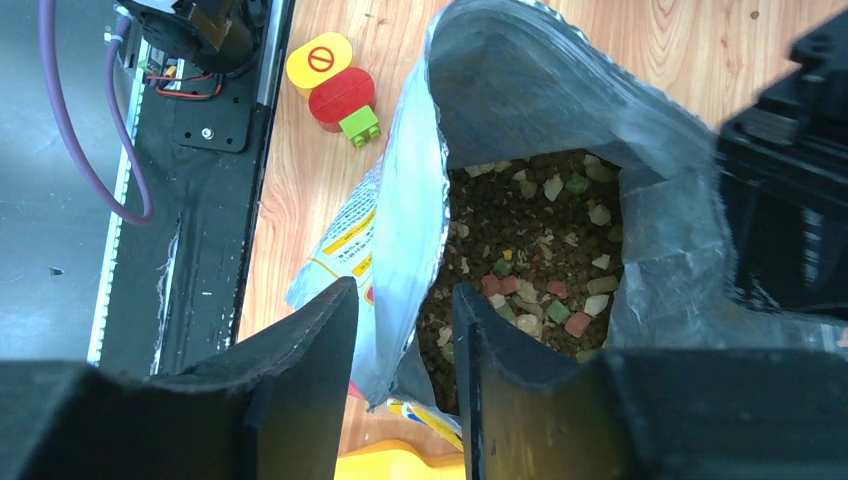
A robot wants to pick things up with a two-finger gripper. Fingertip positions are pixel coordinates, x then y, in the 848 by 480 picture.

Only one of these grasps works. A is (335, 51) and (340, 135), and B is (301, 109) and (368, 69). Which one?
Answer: B

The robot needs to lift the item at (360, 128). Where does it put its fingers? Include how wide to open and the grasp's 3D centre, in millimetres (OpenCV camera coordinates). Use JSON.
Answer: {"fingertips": [[303, 120], [378, 74]], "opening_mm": 84, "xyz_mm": [-75, -134, 411]}

